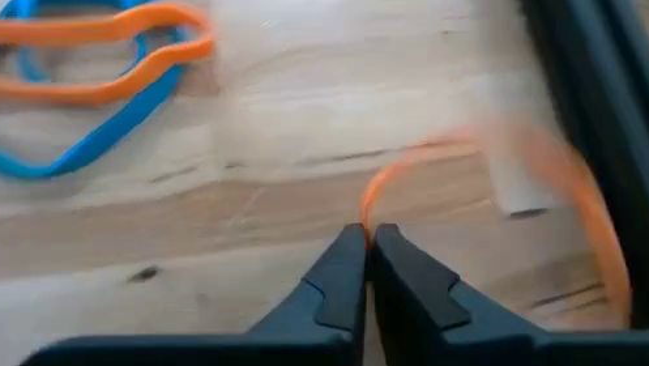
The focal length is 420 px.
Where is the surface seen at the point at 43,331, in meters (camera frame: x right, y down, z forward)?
(-0.066, 0.035, 0.100)

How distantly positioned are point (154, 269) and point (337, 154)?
0.181ft

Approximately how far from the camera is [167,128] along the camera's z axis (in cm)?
11.6

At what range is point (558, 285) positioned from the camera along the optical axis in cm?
11.0

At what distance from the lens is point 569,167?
119 mm

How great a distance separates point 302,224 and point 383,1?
0.074 metres

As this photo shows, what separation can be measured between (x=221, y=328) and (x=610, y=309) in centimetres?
9.9

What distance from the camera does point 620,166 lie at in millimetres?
109

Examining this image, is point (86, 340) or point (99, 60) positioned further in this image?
point (99, 60)

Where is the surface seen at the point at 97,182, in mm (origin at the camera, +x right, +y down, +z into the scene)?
(-59, 0, 111)

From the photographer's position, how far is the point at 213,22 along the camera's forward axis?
125 millimetres

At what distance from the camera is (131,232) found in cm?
10.8

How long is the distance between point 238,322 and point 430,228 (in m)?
0.054

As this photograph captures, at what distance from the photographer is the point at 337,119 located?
0.120 m

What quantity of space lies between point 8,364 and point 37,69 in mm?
74

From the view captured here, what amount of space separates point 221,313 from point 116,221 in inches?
1.39

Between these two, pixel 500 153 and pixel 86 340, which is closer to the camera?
pixel 86 340

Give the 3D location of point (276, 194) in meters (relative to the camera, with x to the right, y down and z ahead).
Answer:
(-0.013, 0.003, 0.113)

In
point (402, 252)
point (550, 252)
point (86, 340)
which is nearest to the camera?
point (86, 340)

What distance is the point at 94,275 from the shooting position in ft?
0.342

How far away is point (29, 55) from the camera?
0.115 metres

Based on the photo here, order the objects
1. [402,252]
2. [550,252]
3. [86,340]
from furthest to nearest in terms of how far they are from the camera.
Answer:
1. [550,252]
2. [402,252]
3. [86,340]
